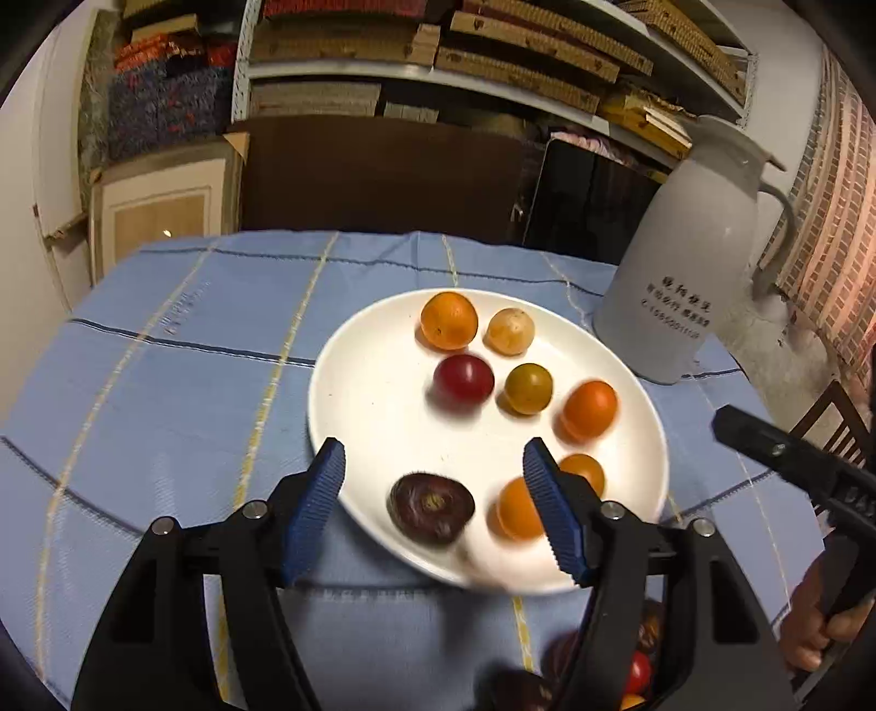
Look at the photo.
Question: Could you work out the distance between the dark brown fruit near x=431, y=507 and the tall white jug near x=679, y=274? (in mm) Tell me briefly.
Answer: Approximately 302 mm.

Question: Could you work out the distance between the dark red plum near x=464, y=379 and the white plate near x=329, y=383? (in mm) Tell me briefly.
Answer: Approximately 86 mm.

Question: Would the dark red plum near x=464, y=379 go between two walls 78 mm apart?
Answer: yes

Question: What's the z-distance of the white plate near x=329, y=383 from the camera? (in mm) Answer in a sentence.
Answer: It's 205 mm away.

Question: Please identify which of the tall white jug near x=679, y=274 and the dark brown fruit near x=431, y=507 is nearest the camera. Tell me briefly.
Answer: The dark brown fruit, it seems.

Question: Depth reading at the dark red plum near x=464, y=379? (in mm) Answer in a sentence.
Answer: It's 213 mm away.

